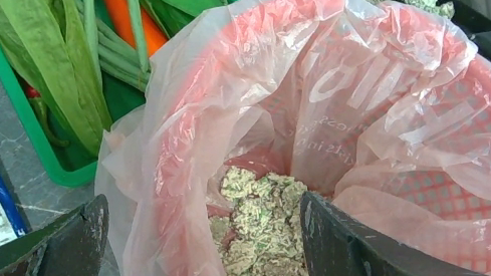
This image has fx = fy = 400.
### What lateral direction should the gripper take to approach the pink bag at x=364, y=100?
right

### If the pink bag at x=364, y=100 had to go to where the black slotted scoop at x=480, y=28 is, what would the move be in the camera's left/right, up/down and forward/back directions? I need it in millimetres. A rough figure will do.
178 to the right, then 96 up, then 130 forward

